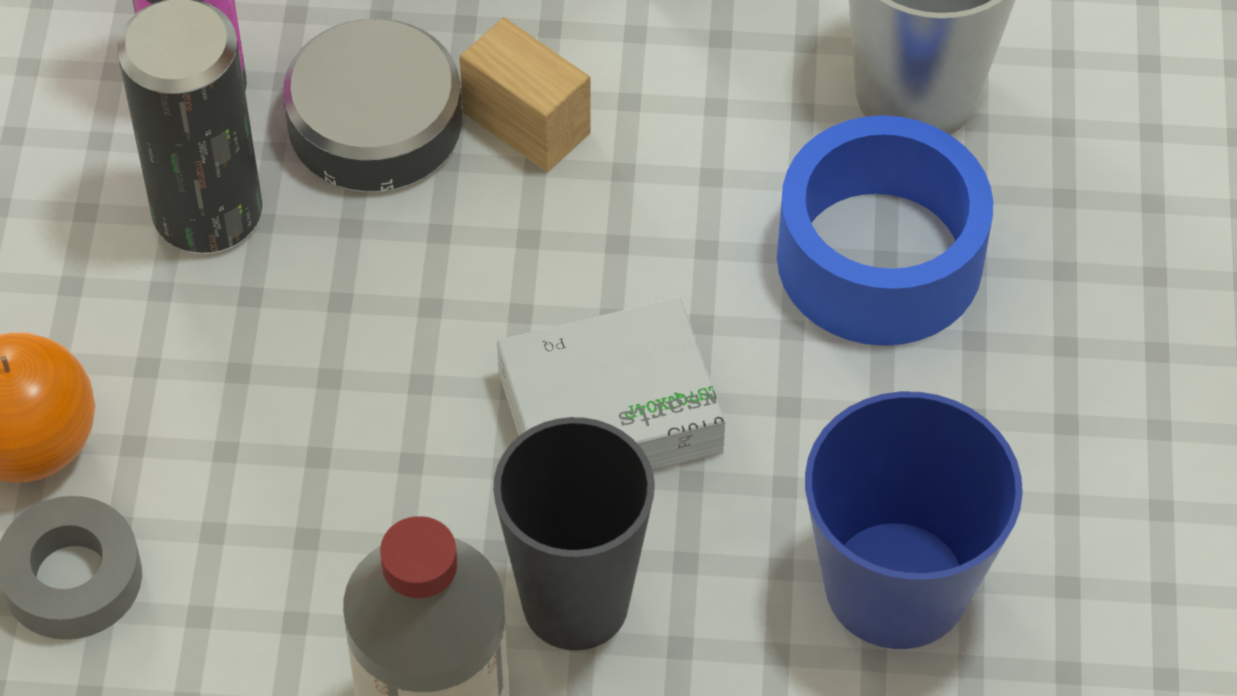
[request] Tell me the distance from the camera to the spot at pixel (611, 661).
[reply] Maybe 1.38 m.
[request] Can you tell how far the can @ (373, 104) is from the camera?
[reply] Roughly 1.50 m from the viewpoint.
[request] How far is the block @ (526, 94) from where the picture was taken?
[reply] Roughly 1.49 m from the viewpoint.
[request] What's the distance between the can @ (373, 104) and the block @ (526, 94)?
[reply] Just about 0.07 m.
[request] How far away does the spot at pixel (963, 568) sit from the point where this was shot?
[reply] Roughly 1.30 m.
[request] distance the spot at pixel (611, 661) and the spot at pixel (475, 537)
[reply] 0.09 m
[request] is the camera less than 0.8 m away from the spot at pixel (200, 200)
(yes/no)
[reply] No
[request] Camera-to-spot at pixel (726, 289) range?
[reply] Somewhere near 1.48 m.
